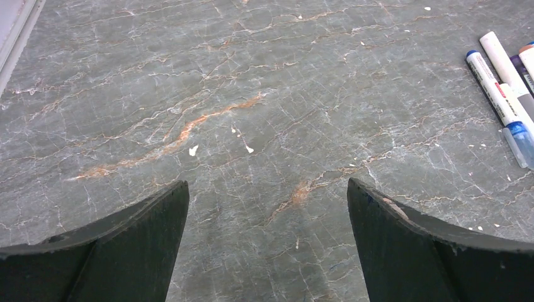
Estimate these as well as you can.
How far away is the purple pen seen at [516, 60] from the hand's fingertips? -> 30.3cm
